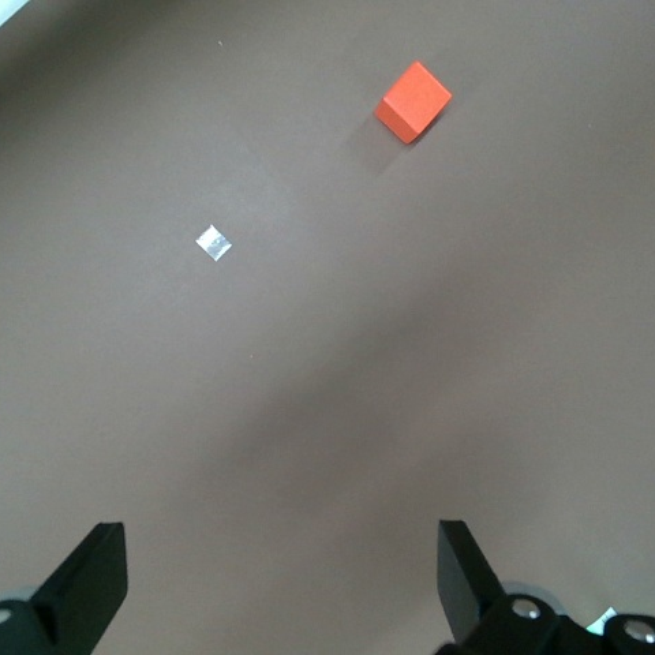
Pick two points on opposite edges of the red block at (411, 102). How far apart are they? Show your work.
Real span ≈ 5.0 cm
Edge pixels: (393, 85), (432, 120)
Apparent span = √((432 − 393)² + (120 − 85)²) = 52 px
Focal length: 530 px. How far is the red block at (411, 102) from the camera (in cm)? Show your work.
Depth = focal length × real span ÷ apparent span = 530 × 5.0 ÷ 52 = 51.0 cm
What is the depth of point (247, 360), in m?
0.57
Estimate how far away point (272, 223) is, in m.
0.55
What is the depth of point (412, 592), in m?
0.62
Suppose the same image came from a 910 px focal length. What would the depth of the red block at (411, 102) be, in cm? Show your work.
Depth = focal length × real span ÷ apparent span = 910 × 5.0 ÷ 52 = 87.5 cm
